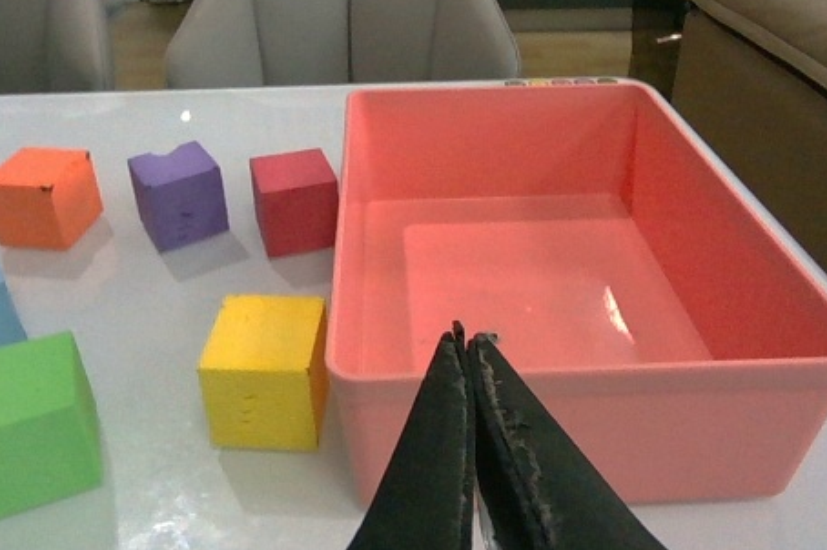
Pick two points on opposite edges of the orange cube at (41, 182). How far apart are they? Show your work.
Actual span ≈ 8.2 cm
Opposite edges: (41, 148), (41, 246)
Span in pixels = 246 - 148 = 98 px
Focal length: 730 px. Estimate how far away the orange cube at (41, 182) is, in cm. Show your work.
Depth = focal length × actual span / span in pixels = 730 × 8.2 / 98 = 61.1 cm
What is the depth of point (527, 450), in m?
0.074
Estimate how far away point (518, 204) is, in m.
0.623
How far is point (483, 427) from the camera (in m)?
0.080
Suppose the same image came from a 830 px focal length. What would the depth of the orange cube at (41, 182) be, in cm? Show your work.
Depth = focal length × actual span / span in pixels = 830 × 8.2 / 98 = 69.4 cm
